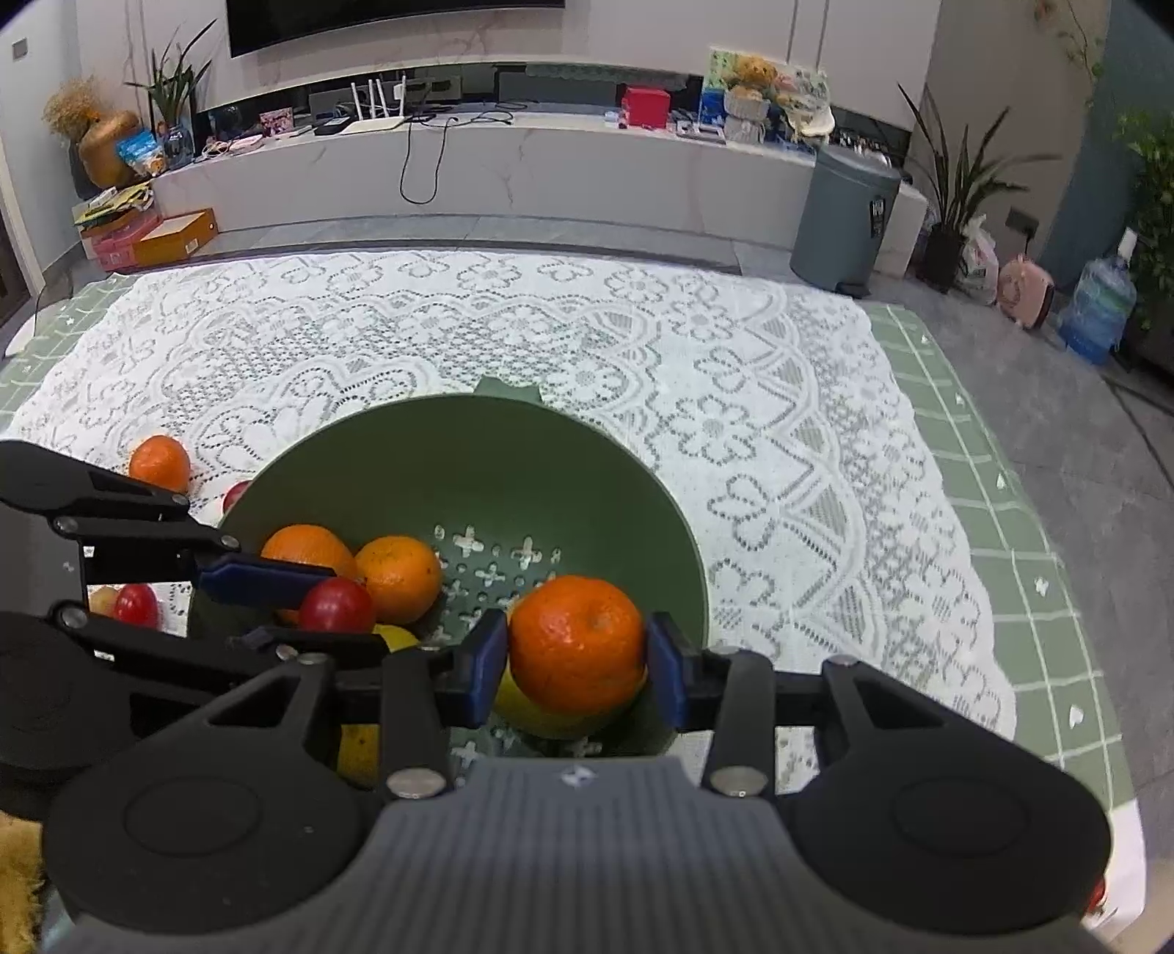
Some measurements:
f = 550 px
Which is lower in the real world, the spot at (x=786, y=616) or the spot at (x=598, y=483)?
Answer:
The spot at (x=786, y=616) is lower.
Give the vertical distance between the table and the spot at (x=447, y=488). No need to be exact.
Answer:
Its height is 4 cm.
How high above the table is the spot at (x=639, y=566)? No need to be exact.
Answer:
Its height is 5 cm.
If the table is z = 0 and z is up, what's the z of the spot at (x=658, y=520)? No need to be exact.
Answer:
Its height is 7 cm.
